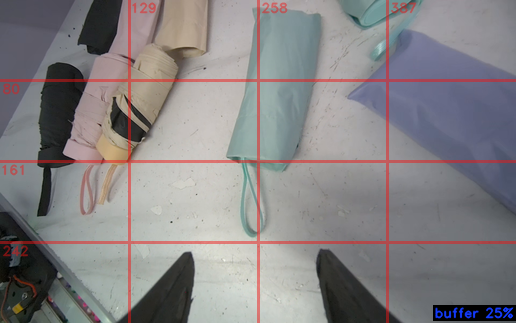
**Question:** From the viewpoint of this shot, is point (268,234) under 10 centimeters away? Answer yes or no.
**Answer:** No.

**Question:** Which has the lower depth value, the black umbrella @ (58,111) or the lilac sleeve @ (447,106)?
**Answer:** The lilac sleeve.

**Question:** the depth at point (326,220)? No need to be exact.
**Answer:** Approximately 17 centimeters.

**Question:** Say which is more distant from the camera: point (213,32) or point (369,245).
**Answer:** Point (213,32).

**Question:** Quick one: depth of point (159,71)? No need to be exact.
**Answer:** Approximately 24 centimeters.

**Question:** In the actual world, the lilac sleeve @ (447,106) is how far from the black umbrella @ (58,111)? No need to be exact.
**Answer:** Approximately 49 centimeters.

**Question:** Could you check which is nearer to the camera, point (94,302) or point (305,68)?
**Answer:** Point (305,68).

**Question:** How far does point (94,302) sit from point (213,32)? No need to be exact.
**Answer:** Approximately 38 centimeters.

